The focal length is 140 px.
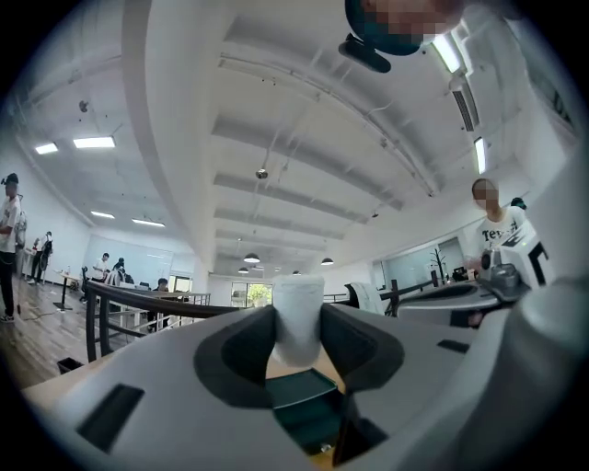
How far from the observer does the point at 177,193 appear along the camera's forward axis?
1.49 metres

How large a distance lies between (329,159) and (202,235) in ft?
11.91

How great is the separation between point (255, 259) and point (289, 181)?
2.48m

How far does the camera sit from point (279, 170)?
2.98 metres

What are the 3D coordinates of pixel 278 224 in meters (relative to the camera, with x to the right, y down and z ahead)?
(-0.609, -0.410, 4.995)

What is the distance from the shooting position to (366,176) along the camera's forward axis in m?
3.01

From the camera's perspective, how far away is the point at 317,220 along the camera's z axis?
497.9 centimetres

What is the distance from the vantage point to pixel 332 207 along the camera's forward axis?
14.320ft

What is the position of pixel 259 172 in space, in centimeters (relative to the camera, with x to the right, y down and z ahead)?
(-55.3, -97.9, 198.5)

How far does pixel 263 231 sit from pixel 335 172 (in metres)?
3.41

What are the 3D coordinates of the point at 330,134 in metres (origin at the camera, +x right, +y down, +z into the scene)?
(0.640, -1.827, 2.133)

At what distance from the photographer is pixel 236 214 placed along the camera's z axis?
446.0 cm

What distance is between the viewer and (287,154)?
2.42 meters

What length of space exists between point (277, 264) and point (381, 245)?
456.2cm

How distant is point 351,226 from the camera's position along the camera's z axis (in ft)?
18.00

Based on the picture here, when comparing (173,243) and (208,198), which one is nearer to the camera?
(208,198)

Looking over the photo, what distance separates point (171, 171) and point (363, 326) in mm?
1986

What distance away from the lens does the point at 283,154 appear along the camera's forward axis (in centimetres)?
239.0

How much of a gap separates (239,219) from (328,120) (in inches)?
149.12

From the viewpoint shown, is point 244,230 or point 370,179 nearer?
point 370,179

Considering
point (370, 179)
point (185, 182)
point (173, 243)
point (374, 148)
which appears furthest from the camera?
point (173, 243)

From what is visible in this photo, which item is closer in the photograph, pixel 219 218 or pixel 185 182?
pixel 185 182

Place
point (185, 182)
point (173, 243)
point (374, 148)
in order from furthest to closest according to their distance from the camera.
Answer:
point (173, 243), point (374, 148), point (185, 182)
